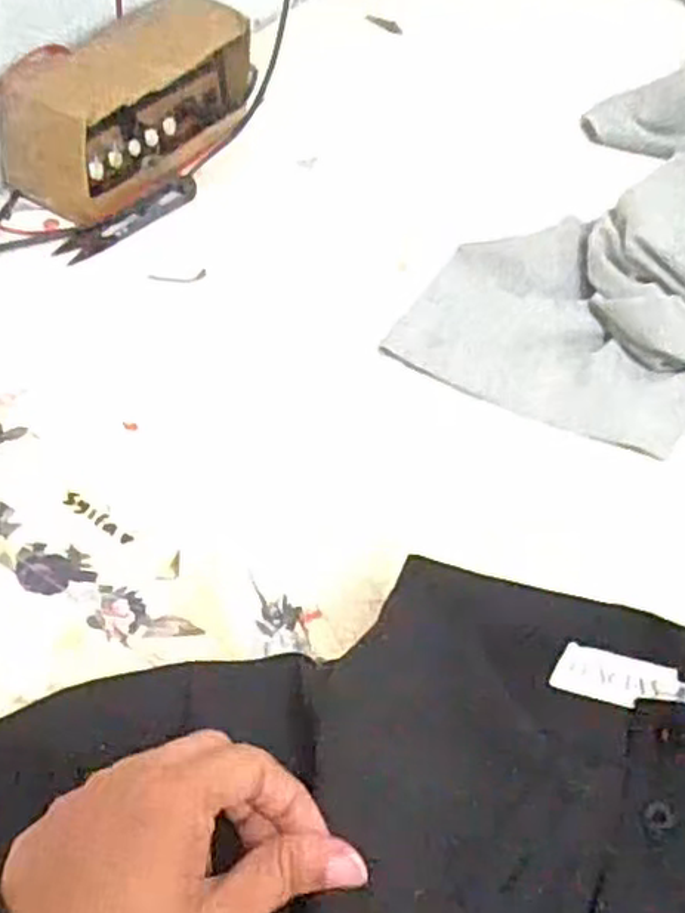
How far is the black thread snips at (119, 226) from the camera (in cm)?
60.2
